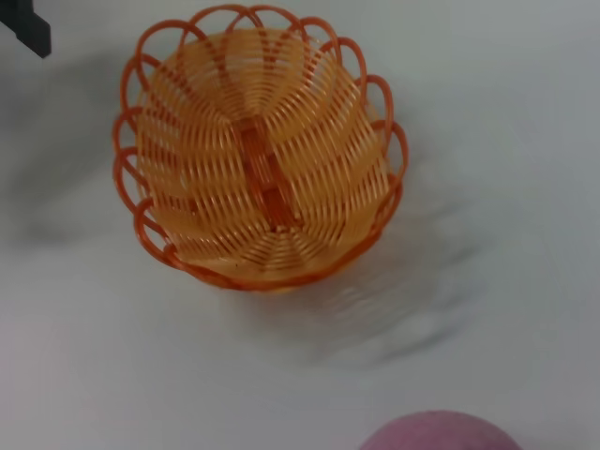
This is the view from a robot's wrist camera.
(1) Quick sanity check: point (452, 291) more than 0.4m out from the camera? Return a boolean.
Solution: False
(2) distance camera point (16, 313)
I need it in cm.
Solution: 26.7
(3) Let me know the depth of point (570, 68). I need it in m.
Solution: 0.314
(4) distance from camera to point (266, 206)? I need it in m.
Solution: 0.276
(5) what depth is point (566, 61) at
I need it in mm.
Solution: 317
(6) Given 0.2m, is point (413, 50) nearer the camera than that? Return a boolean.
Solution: False
